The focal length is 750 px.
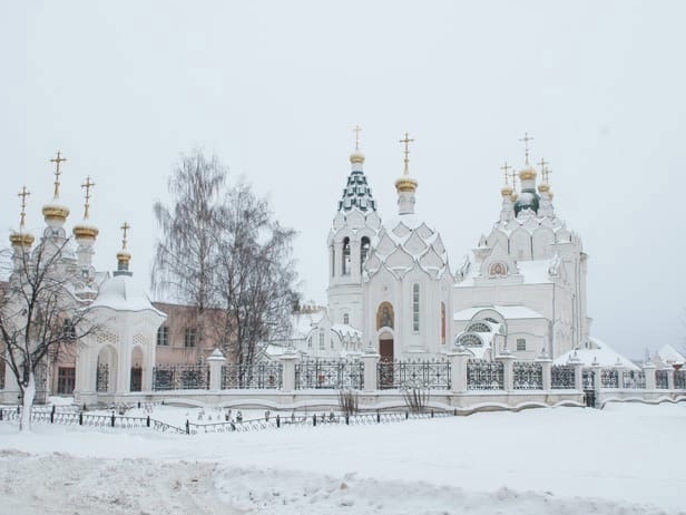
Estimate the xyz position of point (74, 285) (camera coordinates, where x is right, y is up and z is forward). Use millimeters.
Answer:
(-9600, -1015, 26886)

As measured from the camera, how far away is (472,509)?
27.8 feet

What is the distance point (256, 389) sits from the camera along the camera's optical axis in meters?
24.2

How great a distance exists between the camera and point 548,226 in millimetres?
54755

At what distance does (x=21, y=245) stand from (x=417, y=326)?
14.6m

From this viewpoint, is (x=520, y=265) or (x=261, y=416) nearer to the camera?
(x=261, y=416)

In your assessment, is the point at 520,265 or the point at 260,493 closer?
the point at 260,493

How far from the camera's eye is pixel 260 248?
30.5 metres

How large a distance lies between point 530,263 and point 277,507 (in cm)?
4546

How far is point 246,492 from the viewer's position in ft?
33.0

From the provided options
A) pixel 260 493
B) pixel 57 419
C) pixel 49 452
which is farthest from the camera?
pixel 57 419

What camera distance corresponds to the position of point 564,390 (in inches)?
1040

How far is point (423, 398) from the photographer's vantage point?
73.2ft

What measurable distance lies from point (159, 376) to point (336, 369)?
6.89 metres

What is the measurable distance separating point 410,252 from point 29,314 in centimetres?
1610

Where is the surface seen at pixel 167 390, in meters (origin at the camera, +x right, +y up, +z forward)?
(-5.99, -4.55, 25.71)

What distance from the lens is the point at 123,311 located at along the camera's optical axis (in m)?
25.9

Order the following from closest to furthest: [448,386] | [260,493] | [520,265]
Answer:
[260,493] → [448,386] → [520,265]

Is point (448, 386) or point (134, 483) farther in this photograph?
point (448, 386)

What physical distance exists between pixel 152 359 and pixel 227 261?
5.08 meters

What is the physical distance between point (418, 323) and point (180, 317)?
31.6ft

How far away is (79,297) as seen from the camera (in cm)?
2688

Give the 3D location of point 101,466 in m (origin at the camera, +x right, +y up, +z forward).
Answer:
(-3.71, -3.21, 11.58)
